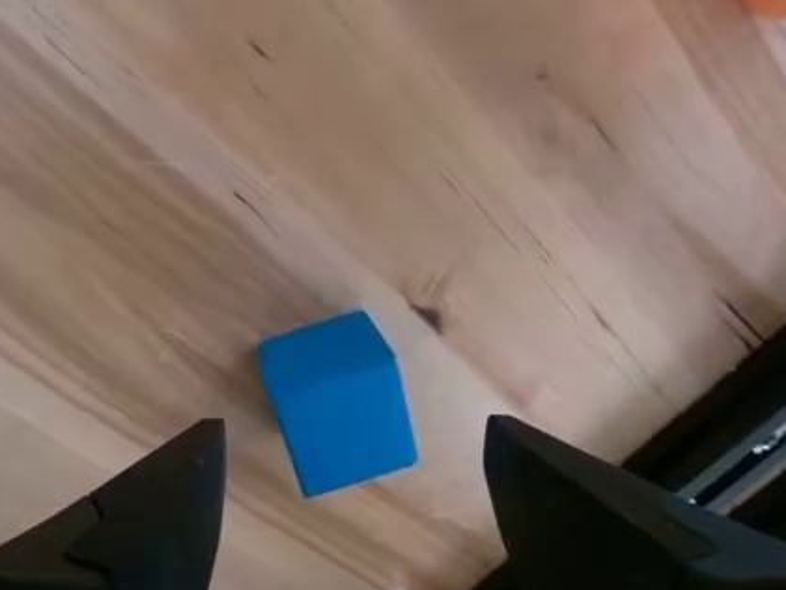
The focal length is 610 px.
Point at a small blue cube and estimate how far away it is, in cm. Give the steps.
Location: (327, 365)
Edges: (315, 326), (365, 478)
Size in pixels = √((365 - 315)² + (478 - 326)²) = 160 px
Real size ≈ 3.9 cm
Depth = focal length × real size / size in pixels = 610 × 3.9 / 160 = 14.9 cm
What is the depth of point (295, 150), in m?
0.14
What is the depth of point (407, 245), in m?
0.15
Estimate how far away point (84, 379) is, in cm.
15.6
